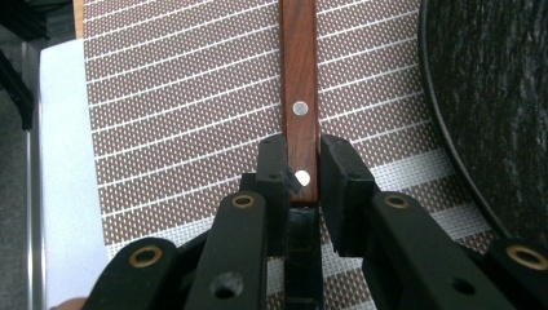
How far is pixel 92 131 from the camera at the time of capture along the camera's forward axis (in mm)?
125

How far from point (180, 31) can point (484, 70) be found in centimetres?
13.0

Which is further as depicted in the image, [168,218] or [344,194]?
[168,218]

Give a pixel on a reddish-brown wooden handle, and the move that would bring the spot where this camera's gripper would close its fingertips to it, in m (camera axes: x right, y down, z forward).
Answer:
[300, 78], offset (0.000, -0.030, -0.010)

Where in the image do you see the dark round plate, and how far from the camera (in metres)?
[498,97], 0.098 metres

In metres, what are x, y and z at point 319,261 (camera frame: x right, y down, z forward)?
(0.014, 0.033, 0.087)

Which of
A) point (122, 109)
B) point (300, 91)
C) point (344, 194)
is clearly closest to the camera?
point (344, 194)

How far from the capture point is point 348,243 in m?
0.080

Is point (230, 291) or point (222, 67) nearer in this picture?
point (230, 291)

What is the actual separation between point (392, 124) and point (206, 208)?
0.272ft

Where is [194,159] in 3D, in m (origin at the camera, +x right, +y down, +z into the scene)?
(-0.034, 0.002, 0.118)

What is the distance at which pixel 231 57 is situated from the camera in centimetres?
12.9

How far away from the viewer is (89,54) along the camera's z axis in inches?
5.38

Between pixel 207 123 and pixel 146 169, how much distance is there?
32 millimetres

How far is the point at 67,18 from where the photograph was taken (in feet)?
3.169

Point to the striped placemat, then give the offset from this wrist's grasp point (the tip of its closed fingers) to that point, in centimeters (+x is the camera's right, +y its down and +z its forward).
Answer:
(181, 109), offset (-5.1, -2.2, 1.3)

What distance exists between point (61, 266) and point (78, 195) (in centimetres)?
2.9

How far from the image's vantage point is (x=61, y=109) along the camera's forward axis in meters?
0.131

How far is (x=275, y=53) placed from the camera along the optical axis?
0.417 feet

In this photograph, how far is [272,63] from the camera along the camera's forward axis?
0.414 feet
